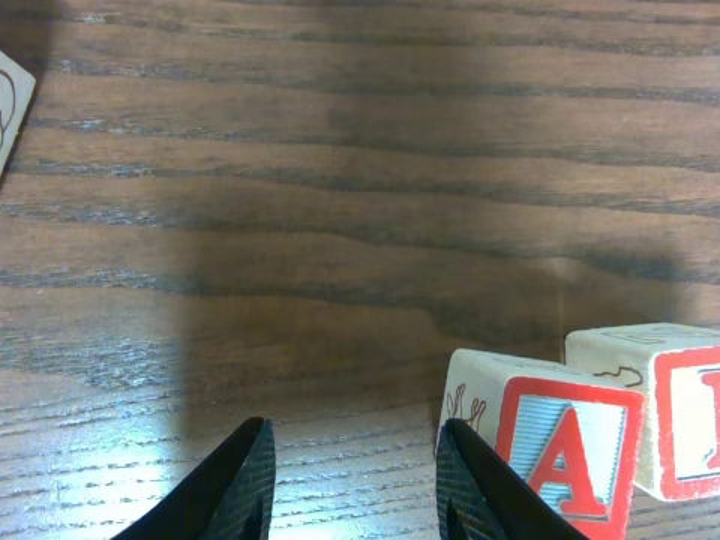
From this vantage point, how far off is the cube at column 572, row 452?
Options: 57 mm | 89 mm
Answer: 89 mm
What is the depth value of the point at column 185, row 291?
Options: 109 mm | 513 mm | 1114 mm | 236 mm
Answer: 109 mm
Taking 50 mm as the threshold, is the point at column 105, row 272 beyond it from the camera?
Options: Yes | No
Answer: Yes
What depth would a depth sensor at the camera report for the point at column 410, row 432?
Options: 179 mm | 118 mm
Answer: 118 mm
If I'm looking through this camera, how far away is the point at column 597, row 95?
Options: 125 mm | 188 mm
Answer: 125 mm
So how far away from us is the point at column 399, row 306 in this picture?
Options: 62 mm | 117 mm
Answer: 117 mm
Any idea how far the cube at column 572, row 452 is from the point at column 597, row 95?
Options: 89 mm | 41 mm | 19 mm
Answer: 89 mm
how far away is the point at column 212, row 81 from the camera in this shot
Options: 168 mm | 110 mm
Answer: 110 mm
